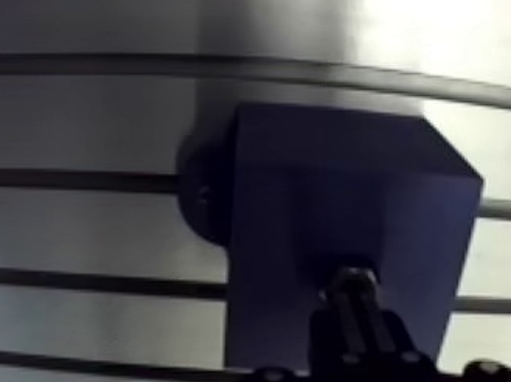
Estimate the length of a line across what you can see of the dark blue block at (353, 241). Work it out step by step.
True size ≈ 7.3 cm
Endpoints: (232, 234), (467, 248)
Size in the image = √((467 - 232)² + (248 - 234)²) = 235 px
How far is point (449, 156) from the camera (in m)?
0.183
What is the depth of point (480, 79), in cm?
21.9
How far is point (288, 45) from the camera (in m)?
0.215
